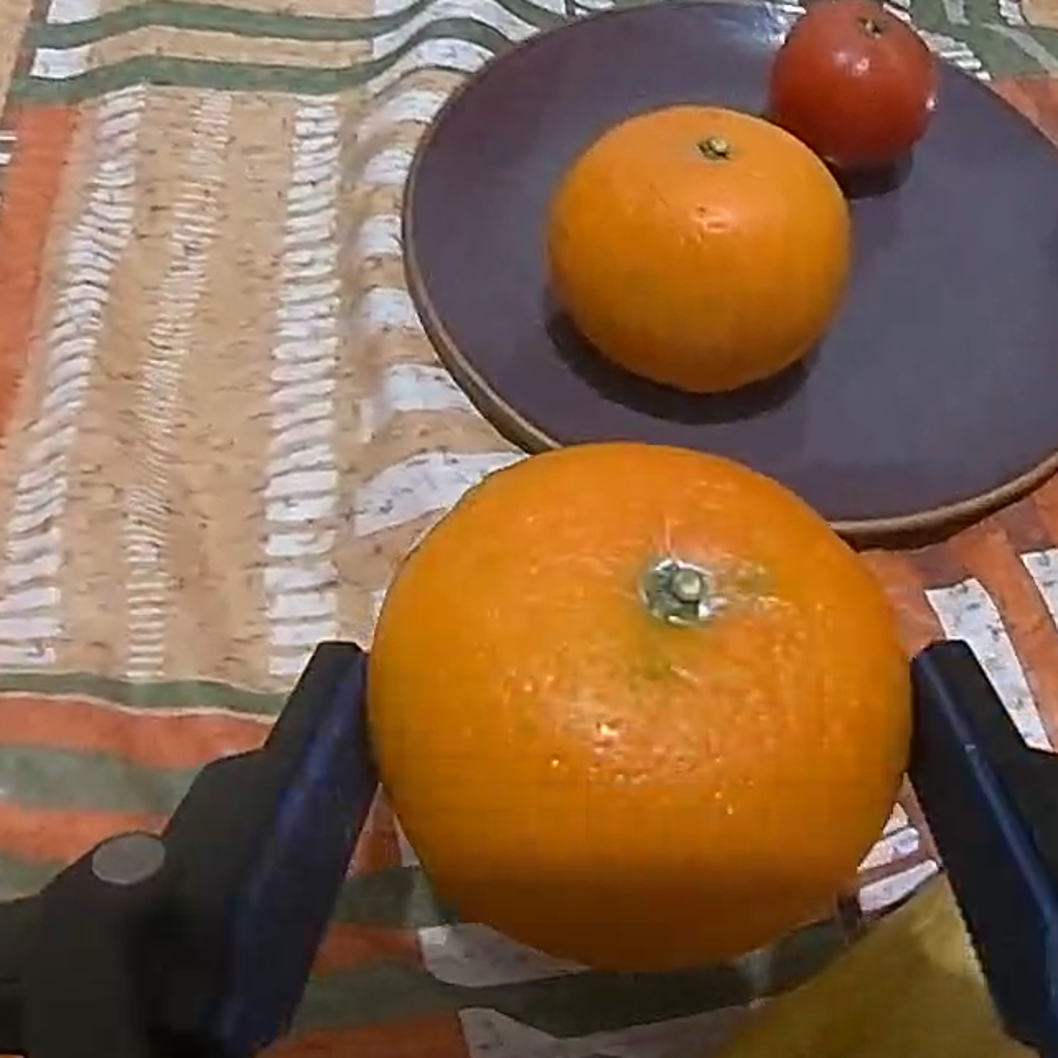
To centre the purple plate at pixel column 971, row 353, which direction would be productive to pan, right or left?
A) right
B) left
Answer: A) right
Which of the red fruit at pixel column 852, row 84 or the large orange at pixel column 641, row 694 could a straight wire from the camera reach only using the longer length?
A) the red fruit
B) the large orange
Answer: A) the red fruit
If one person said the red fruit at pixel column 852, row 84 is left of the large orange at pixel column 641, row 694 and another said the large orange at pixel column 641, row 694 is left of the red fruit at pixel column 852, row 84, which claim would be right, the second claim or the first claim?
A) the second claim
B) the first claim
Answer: A) the second claim
